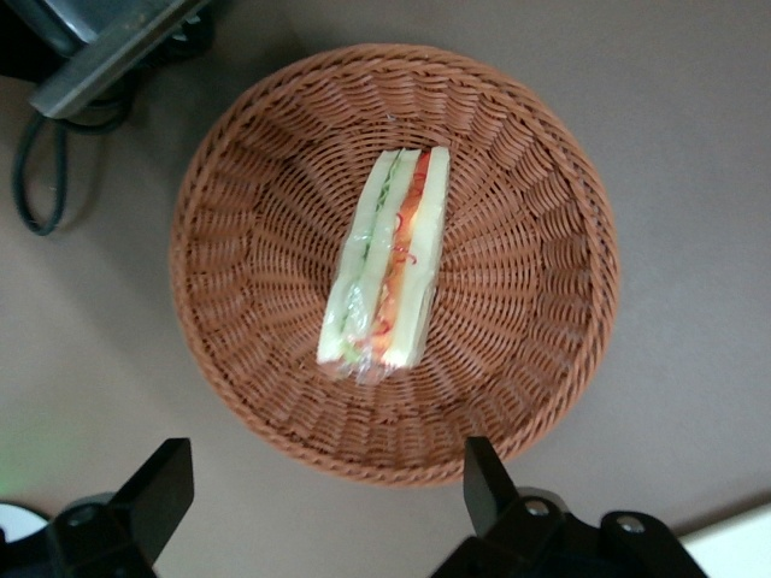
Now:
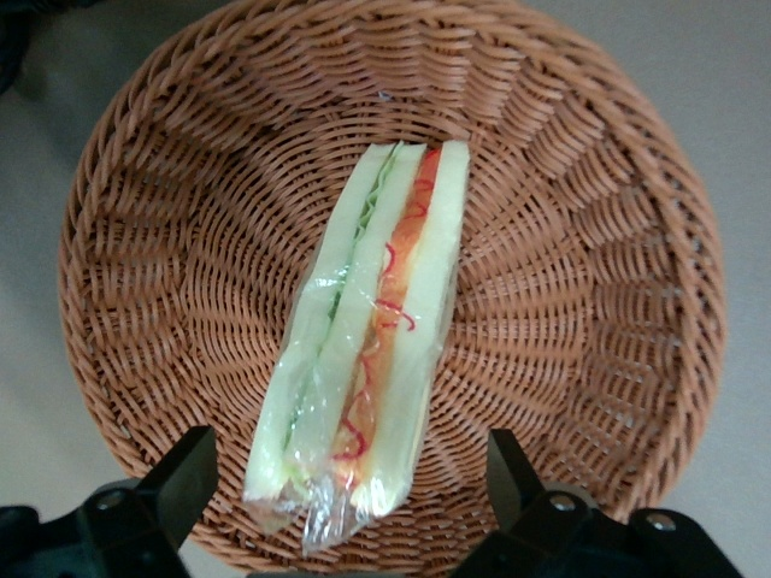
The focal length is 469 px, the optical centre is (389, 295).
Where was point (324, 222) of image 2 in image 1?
[352, 205]
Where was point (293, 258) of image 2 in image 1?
[329, 232]
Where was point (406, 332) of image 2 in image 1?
[411, 265]
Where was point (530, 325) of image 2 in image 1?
[498, 273]
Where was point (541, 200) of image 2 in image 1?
[501, 185]
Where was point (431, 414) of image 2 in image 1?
[431, 340]
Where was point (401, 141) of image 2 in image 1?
[404, 148]
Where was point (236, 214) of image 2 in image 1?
[288, 203]
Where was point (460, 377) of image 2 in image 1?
[450, 312]
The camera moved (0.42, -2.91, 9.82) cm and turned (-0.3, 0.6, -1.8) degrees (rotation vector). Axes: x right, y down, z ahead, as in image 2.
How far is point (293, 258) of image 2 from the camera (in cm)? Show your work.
Same point in image 1: (329, 232)
Lens distortion: small
Without the rotation = (329, 232) rotated by (0.3, -0.6, 1.8) degrees = (326, 227)
Shift in x = 326 - 293 = 33 px
Pixels from centre = 326 - 389 = -63 px
Depth = (focal length * move right - pixels from centre * move ahead) / shift = (469 * 0.42 - (-63) * 9.82) / 33 = (196.98 - (-618.66)) / 33 = 815.64 / 33 = 24.7 cm
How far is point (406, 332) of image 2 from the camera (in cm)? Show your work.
Same point in image 1: (411, 265)
Lens distortion: small
Without the rotation = (411, 265) rotated by (0.3, -0.6, 1.8) degrees = (407, 263)
Shift in y = 263 - 332 = -69 px
Pixels from centre = 263 - 295 = -32 px
Depth = (focal length * move down - pixels from centre * move ahead) / shift = (469 * (-2.91) - (-32) * 9.82) / (-69) = (-1364.79 - (-314.24)) / (-69) = -1050.55 / (-69) = 15.2 cm
